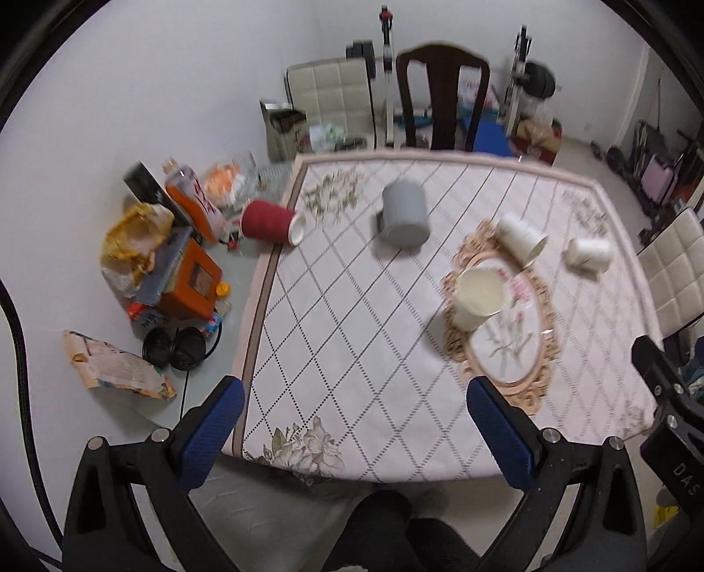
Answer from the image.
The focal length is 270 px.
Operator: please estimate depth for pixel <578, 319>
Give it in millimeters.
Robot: About 376 mm.
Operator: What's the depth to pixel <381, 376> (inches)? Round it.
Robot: About 15 in.
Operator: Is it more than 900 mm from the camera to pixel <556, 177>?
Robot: No.
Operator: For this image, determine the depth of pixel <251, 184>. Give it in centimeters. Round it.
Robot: About 62 cm.
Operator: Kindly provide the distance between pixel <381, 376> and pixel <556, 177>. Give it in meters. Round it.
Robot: About 0.71 m.
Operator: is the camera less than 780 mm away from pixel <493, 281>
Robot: Yes.
